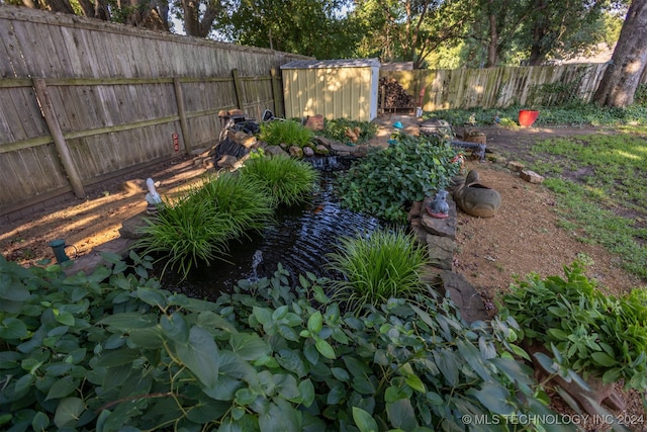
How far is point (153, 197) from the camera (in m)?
2.81
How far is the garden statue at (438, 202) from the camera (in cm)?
295.7
